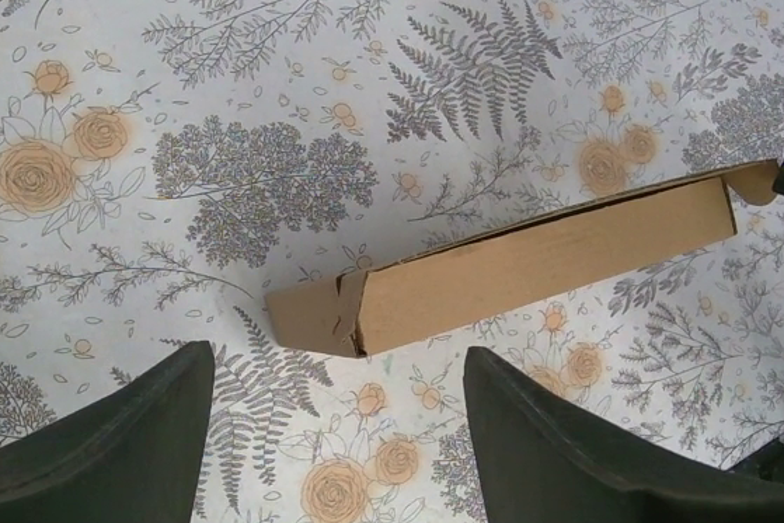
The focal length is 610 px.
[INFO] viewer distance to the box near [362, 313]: 21.8 centimetres
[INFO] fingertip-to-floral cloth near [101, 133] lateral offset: left: 13.5 centimetres
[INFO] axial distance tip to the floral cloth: 19.1 centimetres
